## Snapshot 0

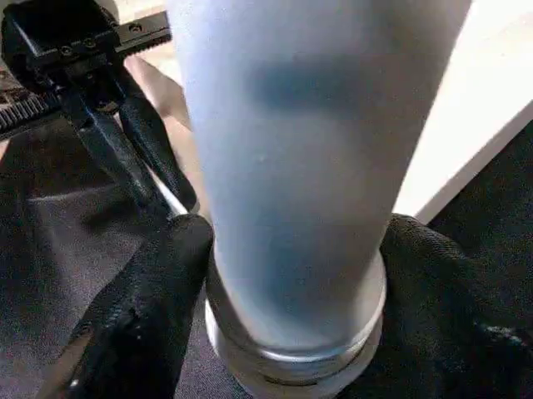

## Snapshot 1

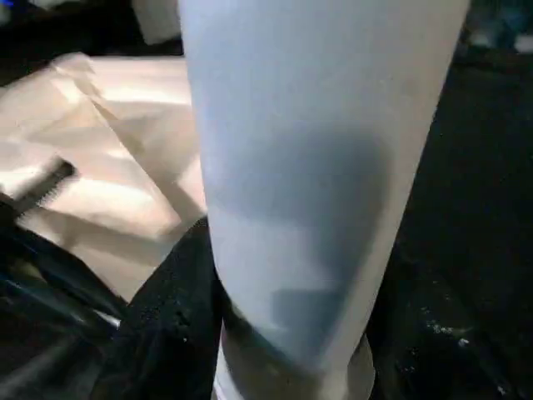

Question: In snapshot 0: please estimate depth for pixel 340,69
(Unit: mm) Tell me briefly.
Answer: Its depth is about 50mm.

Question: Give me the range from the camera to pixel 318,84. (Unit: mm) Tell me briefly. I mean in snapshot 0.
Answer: 51mm or so.

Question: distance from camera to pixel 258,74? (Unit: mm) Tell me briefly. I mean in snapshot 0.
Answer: I'd estimate 51mm.

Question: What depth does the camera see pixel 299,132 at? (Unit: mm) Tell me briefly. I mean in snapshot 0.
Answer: The camera is 56mm from pixel 299,132.

